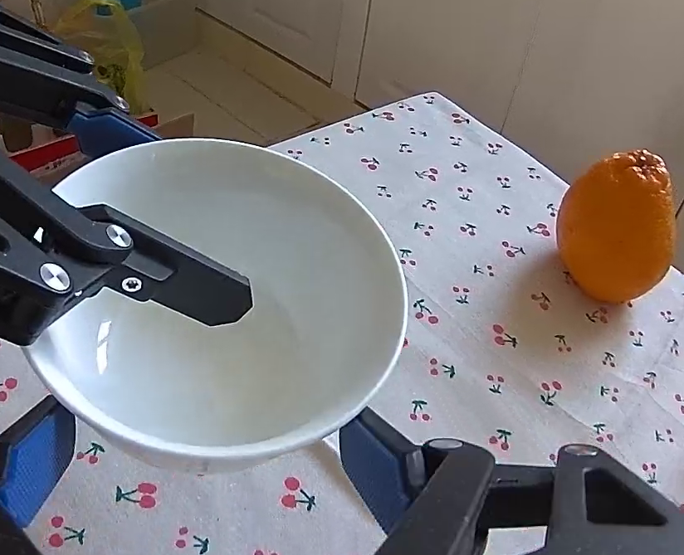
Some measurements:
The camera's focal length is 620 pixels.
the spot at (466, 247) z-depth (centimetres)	38.7
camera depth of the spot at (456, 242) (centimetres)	38.8
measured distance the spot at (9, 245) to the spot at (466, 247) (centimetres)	31.3
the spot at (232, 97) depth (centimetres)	154.5
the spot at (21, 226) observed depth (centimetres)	12.4
